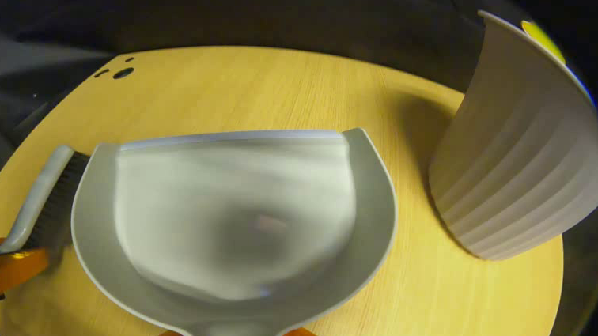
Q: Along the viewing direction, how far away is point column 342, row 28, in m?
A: approx. 0.420 meters
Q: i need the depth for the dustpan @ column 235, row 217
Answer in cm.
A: approx. 16.5 centimeters
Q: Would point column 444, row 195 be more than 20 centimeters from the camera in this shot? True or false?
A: true
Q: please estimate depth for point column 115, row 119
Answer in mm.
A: approx. 327 millimeters
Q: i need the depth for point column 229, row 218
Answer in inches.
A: approx. 6.4 inches
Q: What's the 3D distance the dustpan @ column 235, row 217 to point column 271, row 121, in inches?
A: approx. 7.9 inches
